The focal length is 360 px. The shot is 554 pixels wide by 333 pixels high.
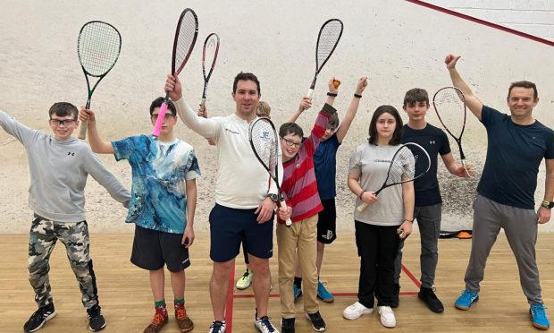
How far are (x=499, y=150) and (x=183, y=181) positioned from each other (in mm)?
1759

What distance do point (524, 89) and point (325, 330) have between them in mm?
1674

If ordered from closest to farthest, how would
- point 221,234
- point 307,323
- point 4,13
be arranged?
1. point 221,234
2. point 307,323
3. point 4,13

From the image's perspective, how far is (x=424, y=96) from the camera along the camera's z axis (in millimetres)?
2053

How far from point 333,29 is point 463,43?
2247 mm

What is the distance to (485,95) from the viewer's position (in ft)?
13.1

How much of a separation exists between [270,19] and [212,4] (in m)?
0.62

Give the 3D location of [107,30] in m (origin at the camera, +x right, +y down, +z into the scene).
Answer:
(-1.04, -0.83, 2.23)

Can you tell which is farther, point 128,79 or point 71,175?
point 128,79

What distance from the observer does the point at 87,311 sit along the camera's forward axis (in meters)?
2.02

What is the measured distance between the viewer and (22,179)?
3840mm

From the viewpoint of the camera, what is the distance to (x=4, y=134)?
3793 millimetres

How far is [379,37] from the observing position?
390cm

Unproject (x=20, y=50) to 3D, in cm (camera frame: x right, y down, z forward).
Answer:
(-261, -118, 371)

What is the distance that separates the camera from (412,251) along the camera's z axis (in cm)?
338

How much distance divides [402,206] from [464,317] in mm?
834

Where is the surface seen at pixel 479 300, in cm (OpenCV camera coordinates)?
(134, 88, 240)

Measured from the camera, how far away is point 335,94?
1853mm

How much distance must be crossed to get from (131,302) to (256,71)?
8.28ft

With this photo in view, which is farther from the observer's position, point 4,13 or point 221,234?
point 4,13

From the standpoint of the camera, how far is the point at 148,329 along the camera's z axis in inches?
75.6

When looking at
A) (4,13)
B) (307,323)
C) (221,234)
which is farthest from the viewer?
(4,13)
